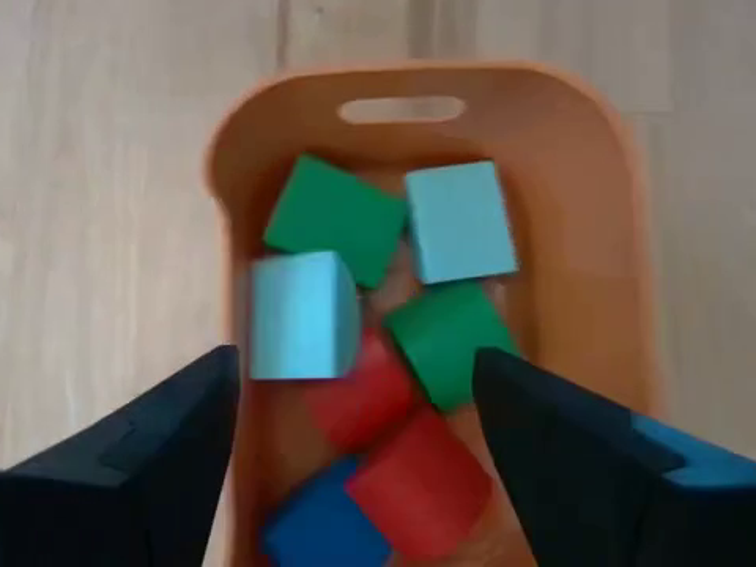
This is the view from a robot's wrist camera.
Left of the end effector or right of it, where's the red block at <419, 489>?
right

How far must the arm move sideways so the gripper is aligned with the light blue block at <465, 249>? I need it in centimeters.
right by 3.7

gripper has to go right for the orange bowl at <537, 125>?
Yes

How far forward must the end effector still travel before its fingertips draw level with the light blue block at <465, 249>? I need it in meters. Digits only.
0.055

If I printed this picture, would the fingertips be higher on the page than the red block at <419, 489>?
Yes

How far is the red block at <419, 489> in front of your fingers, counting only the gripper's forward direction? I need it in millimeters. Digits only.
17

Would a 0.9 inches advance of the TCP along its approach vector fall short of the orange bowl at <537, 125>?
Yes

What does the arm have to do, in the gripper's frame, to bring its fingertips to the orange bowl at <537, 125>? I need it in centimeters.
right by 4.9, then up by 5.0, then forward by 4.2

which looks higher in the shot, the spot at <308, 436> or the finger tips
The finger tips

